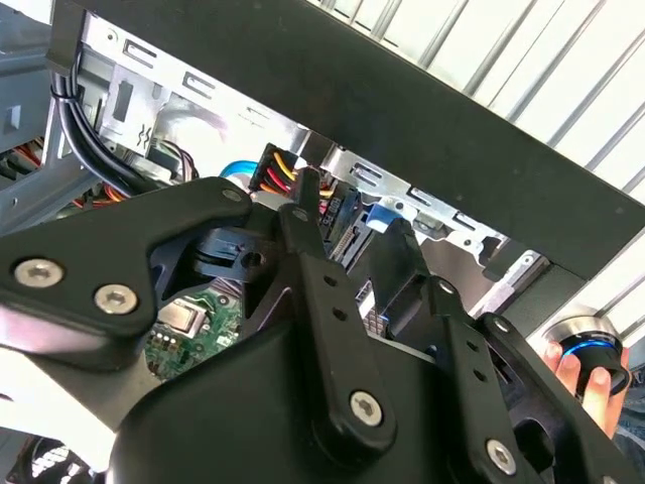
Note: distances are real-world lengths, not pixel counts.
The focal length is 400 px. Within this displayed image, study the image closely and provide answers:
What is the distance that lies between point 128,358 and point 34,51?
0.26 meters

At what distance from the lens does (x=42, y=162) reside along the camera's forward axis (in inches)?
8.59

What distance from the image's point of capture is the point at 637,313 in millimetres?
380

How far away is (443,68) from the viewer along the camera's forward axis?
0.941 feet

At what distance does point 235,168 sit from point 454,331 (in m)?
0.14

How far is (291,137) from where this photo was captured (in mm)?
149

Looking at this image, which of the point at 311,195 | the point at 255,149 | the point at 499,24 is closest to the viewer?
the point at 311,195

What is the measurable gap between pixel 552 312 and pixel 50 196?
0.28 m

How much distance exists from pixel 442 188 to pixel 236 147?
21.9 cm

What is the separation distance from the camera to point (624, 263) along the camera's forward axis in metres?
0.36

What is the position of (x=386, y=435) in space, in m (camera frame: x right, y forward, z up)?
(0.010, 0.062, -0.031)

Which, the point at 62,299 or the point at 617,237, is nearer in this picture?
the point at 62,299

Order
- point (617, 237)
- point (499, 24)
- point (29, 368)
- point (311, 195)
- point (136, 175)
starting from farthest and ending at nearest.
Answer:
point (499, 24) → point (136, 175) → point (617, 237) → point (311, 195) → point (29, 368)

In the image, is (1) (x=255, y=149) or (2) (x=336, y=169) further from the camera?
(1) (x=255, y=149)

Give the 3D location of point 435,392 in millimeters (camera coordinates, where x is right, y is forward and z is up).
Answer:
(25, 87, -34)

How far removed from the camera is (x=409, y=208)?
17.0cm

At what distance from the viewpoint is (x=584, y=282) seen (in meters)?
0.16

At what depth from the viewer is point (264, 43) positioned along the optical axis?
0.13 m

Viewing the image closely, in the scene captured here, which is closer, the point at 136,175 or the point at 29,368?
the point at 29,368

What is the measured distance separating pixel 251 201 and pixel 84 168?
21.6 cm

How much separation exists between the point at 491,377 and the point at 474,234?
85mm

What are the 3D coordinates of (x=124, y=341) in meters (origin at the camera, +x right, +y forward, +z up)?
(-0.032, 0.063, -0.016)

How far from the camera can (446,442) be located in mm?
75
